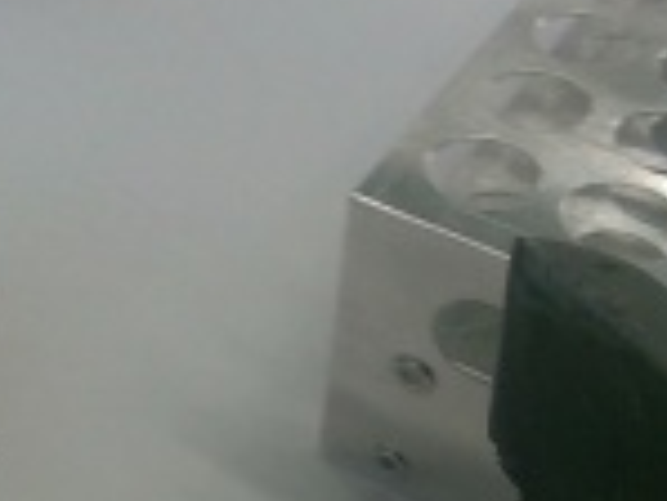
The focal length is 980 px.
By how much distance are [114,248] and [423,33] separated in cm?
13.7

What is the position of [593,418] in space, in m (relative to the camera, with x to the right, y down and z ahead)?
(0.023, 0.015, 0.090)

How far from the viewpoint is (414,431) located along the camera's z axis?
193 mm

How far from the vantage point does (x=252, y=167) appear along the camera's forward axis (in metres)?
0.28

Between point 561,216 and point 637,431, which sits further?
point 561,216

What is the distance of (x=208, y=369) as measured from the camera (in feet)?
0.75

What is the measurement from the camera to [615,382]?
0.285ft

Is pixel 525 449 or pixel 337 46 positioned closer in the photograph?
pixel 525 449

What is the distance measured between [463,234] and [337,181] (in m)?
0.12

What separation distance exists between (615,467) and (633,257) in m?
0.08

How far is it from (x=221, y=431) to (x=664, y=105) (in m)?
0.11

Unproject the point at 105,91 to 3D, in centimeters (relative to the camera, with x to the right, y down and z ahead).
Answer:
(-7.3, -5.1, 30.6)

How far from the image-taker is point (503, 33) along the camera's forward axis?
201 millimetres

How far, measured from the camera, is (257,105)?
30.5cm

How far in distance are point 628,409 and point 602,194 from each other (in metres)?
0.09

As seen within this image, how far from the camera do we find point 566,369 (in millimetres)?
94

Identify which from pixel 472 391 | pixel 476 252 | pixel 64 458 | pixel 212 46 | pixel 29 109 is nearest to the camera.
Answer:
pixel 476 252

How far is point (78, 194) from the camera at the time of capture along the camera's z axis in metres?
0.27

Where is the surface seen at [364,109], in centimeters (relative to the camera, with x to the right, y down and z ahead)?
(0.8, -4.3, 30.6)

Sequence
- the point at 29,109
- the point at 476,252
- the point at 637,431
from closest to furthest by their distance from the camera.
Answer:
the point at 637,431
the point at 476,252
the point at 29,109

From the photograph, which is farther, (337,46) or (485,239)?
(337,46)

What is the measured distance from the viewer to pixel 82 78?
0.31 m

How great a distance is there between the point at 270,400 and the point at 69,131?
118mm
